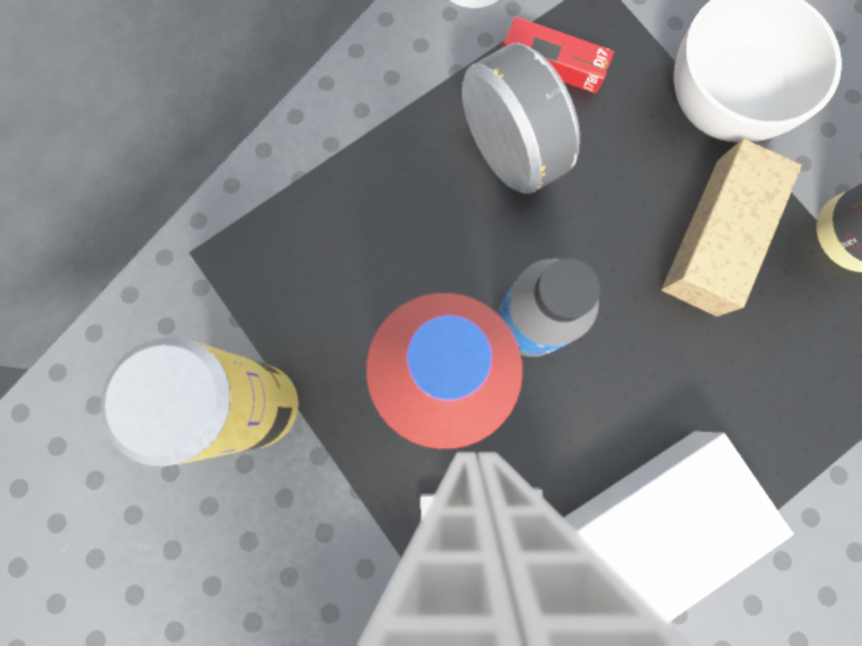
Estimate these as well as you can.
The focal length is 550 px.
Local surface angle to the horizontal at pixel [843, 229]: 90°
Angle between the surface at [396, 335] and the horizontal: 57°
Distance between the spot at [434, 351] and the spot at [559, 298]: 9.9 cm
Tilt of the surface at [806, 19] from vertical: 3°
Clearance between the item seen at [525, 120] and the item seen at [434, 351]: 9.6 cm
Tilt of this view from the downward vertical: 10°
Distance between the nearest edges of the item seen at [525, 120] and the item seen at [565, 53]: 3.3 cm
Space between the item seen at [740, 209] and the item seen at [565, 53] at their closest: 9.8 cm
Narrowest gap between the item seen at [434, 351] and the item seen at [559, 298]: 1.6 cm
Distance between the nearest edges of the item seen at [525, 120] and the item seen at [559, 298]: 5.3 cm
